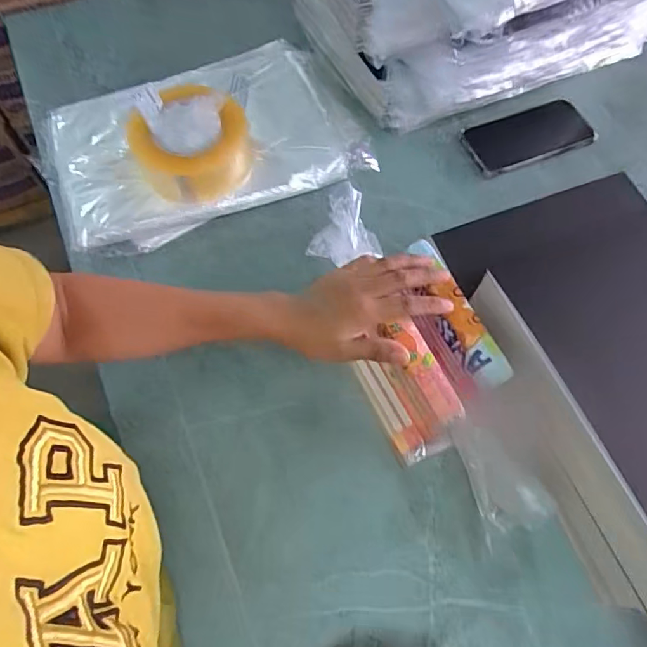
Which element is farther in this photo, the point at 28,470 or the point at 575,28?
the point at 575,28

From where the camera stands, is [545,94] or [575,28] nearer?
[575,28]

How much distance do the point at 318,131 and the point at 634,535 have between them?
561 mm

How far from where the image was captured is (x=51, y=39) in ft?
2.548

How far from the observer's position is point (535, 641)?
0.439 m

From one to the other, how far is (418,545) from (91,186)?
0.553 m

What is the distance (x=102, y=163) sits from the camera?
61.8 centimetres

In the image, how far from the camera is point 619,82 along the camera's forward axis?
71.1 centimetres

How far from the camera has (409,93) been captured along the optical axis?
624mm

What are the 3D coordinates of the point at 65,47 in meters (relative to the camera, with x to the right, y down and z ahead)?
(-0.408, -0.435, 0.777)

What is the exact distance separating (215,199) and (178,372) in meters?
0.217

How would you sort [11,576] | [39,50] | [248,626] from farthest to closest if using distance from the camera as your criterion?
[39,50] → [248,626] → [11,576]

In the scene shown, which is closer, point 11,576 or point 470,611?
point 11,576

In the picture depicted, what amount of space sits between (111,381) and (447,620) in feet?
1.297

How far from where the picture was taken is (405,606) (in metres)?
0.439

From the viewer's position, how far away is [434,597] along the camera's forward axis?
0.443 metres

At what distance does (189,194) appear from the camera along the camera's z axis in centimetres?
59.4

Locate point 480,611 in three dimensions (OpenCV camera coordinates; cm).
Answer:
(14.1, 25.8, 44.3)

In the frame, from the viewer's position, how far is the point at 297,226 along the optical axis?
61.5 cm

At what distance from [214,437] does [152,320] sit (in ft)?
0.491

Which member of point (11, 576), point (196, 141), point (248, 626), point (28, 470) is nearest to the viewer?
point (11, 576)

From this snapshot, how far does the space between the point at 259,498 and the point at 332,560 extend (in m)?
0.089

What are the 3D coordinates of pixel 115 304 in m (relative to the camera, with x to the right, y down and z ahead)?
(-0.175, -0.016, 0.413)
